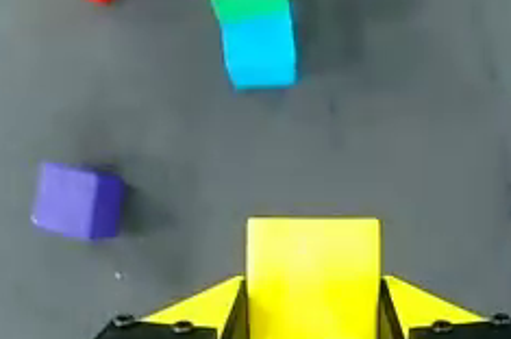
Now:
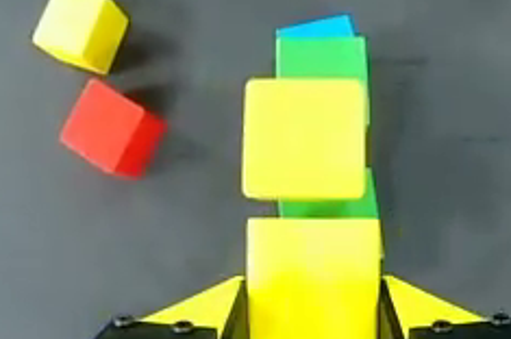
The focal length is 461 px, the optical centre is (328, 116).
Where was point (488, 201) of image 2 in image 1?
[398, 1]
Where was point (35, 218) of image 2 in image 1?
[15, 47]
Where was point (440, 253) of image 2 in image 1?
[357, 42]
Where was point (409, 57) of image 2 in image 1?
out of view
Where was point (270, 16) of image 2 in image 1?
out of view
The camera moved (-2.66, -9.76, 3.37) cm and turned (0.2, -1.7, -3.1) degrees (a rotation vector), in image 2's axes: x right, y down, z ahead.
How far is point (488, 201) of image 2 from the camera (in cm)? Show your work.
Match in image 1: (398, 1)
Lens distortion: too large to triangulate
Depth ≈ 20.3 cm
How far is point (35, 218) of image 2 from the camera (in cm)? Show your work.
Match in image 1: (15, 47)
Lens distortion: too large to triangulate
Depth ≈ 18.7 cm
